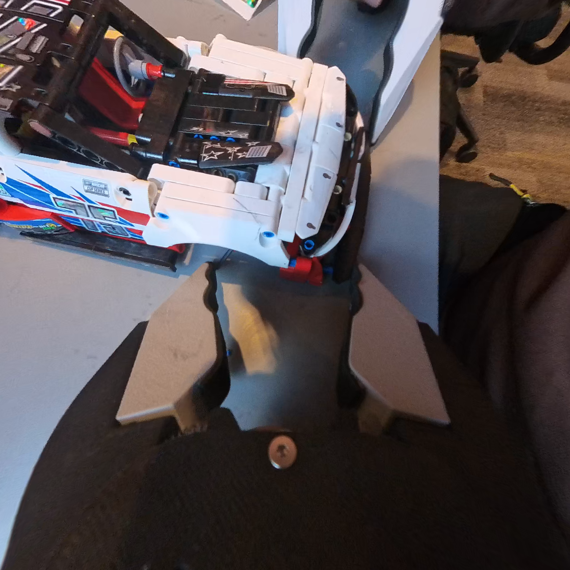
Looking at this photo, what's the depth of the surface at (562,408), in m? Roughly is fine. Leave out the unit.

0.14

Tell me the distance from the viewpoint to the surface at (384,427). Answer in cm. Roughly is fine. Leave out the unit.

6

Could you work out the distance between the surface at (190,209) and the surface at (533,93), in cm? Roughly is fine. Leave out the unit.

170

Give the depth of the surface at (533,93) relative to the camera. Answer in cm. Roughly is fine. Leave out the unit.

106

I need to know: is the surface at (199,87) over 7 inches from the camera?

no

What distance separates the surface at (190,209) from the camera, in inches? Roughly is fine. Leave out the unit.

4

